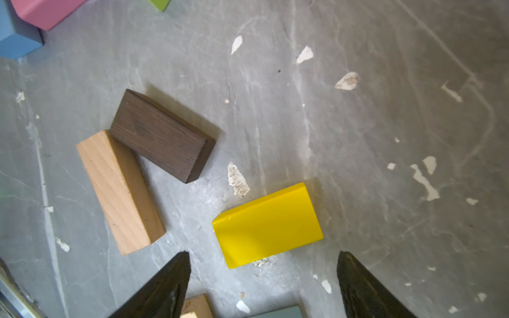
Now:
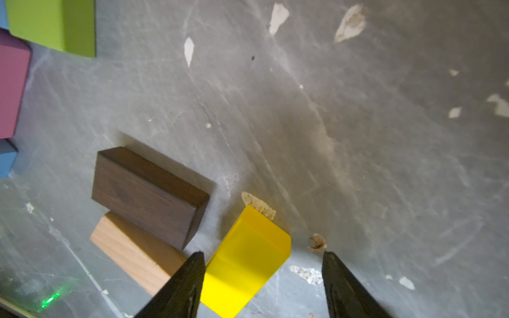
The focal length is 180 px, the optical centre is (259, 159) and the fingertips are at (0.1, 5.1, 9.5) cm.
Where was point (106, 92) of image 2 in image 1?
[157, 39]
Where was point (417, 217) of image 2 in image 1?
[349, 232]
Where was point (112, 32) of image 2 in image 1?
[186, 3]
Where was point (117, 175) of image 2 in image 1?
[140, 109]
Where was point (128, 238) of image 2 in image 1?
[116, 159]
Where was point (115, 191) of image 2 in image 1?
[134, 124]
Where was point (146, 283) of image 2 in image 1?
[108, 207]
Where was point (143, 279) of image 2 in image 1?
[107, 202]
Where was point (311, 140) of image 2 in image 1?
[297, 145]
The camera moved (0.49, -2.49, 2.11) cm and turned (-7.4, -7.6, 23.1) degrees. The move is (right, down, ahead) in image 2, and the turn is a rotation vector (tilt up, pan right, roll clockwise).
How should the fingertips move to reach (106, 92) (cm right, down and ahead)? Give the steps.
Same point in image 1: (157, 39)
Lens distortion: small, but non-square pixels can throw off triangulation
Depth by eye ~ 9.7 cm
Right of the camera ~ -8.3 cm
Down from the camera ~ -3.4 cm
From the fingertips = (right, down, depth) - fingertips = (-8.3, -3.4, 9.7) - (0.1, 5.1, 9.5) = (-8.4, -8.5, 0.2) cm
Between the fingers? no
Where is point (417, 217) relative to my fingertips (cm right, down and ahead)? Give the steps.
Same point in image 1: (349, 232)
Lens distortion: small
Without the rotation = (349, 232) rotated by (7.4, 7.6, -23.1) degrees = (396, 164)
Shift in y = 164 - 217 = -53 px
Pixels from centre = 164 - 159 = 5 px
Depth = (focal length * move down - pixels from centre * move ahead) / shift = (180 * (-2.49) - 5 * 2.11) / (-53) = (-448.2 - 10.55) / (-53) = -458.75 / (-53) = 8.7 cm
Right of the camera ~ 7.7 cm
Down from the camera ~ 2.6 cm
From the fingertips = (right, down, depth) - fingertips = (7.7, 2.6, 8.7) - (0.1, 5.1, 9.5) = (7.6, -2.5, -0.8) cm
Between the fingers? no
